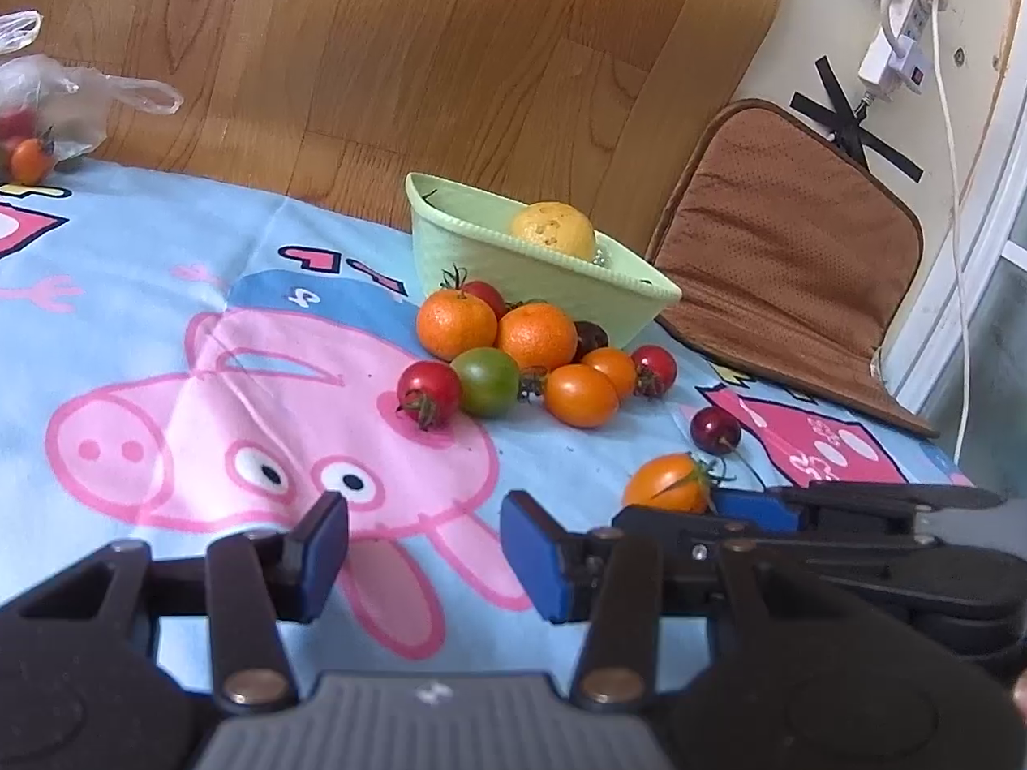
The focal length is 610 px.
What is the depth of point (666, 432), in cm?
29.3
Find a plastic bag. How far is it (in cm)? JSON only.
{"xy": [15, 126], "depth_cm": 31.2}
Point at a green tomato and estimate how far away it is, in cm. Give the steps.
Location: (488, 372)
Edge pixels: (480, 348), (495, 416)
Apparent size = √((495 - 480)² + (416 - 348)²) = 70 px
Physical size ≈ 2.8 cm
Depth = focal length · physical size / apparent size = 610 · 2.8 / 70 = 24.4 cm
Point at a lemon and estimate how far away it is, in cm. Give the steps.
Location: (556, 225)
Edge pixels: (518, 213), (594, 239)
Apparent size = √((594 - 518)² + (239 - 213)²) = 80 px
Physical size ≈ 5.9 cm
Depth = focal length · physical size / apparent size = 610 · 5.9 / 80 = 45.0 cm
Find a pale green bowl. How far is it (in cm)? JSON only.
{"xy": [461, 225], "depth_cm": 30.4}
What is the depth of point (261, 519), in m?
0.156
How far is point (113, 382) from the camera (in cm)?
19.1
